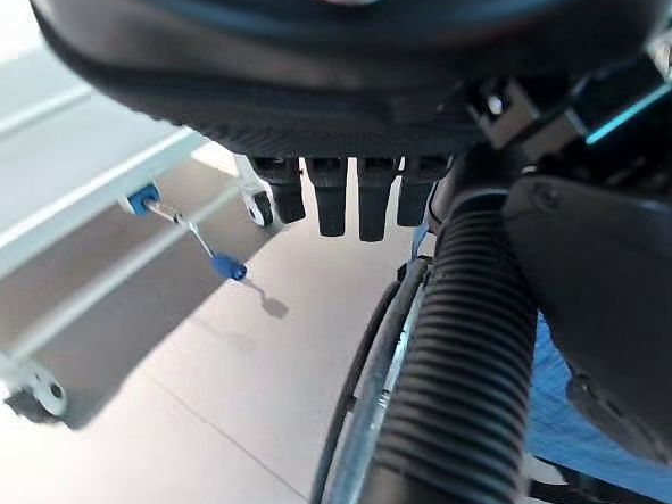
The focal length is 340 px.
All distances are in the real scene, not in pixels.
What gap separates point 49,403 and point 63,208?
0.393 m

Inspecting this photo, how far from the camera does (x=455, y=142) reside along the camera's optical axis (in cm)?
6.9

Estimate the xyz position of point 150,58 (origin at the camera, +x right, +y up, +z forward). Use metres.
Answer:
(-0.026, 0.027, 0.052)

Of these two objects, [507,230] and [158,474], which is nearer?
[507,230]

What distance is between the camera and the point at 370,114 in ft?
0.191

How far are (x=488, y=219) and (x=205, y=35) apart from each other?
0.195ft

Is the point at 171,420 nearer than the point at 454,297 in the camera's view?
No

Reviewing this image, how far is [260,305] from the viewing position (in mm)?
889

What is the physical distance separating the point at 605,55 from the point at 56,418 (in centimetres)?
98.6

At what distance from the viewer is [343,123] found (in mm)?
62

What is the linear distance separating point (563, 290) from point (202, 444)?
2.573ft

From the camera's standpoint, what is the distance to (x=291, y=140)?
0.074 metres

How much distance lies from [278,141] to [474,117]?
0.040 metres

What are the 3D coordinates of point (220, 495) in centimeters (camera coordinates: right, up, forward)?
(-21.0, -44.2, 62.0)

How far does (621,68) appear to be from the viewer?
0.151ft

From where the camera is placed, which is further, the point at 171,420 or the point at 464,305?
the point at 171,420

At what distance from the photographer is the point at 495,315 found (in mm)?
58

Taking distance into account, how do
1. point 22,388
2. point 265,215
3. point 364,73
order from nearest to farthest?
point 364,73, point 22,388, point 265,215

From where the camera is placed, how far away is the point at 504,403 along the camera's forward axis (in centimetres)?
4.9

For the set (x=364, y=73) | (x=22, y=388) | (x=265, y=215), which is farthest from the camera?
(x=265, y=215)

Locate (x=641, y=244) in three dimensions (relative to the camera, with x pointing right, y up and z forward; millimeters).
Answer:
(41, 1, 43)

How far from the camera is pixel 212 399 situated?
2.421 feet

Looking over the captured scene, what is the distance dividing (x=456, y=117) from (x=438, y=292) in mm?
32
